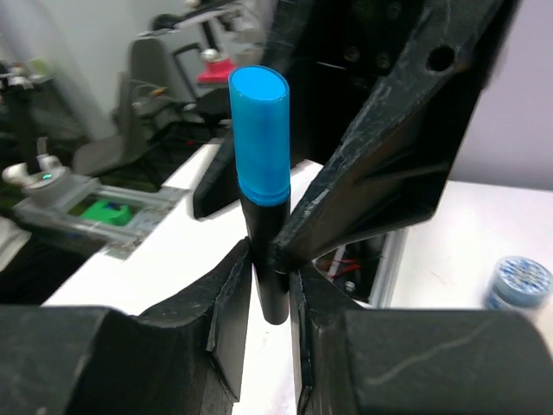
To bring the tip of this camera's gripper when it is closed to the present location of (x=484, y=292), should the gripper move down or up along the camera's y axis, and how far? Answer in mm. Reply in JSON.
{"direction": "down", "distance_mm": 114}

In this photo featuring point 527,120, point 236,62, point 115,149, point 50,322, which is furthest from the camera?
point 115,149

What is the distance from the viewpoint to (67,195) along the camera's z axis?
858 millimetres

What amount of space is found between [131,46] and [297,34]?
294.9 centimetres

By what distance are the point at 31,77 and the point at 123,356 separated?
306.9cm

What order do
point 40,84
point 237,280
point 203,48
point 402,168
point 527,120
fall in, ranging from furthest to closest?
point 40,84
point 203,48
point 527,120
point 402,168
point 237,280

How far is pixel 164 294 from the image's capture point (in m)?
0.611

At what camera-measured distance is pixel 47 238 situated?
936 mm

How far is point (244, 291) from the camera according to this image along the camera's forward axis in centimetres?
8.9

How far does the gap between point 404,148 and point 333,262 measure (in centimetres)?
48.6

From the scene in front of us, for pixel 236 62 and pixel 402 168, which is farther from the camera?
pixel 236 62

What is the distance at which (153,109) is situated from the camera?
2.533 m

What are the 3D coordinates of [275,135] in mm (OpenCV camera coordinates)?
(-2, -19, 94)

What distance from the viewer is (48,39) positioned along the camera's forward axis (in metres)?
2.300

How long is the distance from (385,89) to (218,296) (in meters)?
0.081

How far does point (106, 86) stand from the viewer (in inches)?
100.69

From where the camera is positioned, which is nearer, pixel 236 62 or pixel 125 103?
pixel 236 62

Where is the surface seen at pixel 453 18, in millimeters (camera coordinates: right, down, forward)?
(52, -57, 103)

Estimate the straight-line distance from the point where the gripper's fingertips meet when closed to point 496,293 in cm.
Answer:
44.5

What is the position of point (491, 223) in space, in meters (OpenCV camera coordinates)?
(0.377, 0.034, 0.612)

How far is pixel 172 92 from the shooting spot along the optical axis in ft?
8.895

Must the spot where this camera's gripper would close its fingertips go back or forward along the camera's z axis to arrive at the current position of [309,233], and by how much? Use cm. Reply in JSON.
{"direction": "back", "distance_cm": 4.6}

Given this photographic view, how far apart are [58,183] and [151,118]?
6.075 ft

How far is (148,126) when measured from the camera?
9.114 ft

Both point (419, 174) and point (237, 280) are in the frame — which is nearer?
point (237, 280)

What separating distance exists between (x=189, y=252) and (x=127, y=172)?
7.384ft

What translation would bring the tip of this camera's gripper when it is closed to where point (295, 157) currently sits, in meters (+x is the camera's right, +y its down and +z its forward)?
(0.012, -0.042, 0.017)
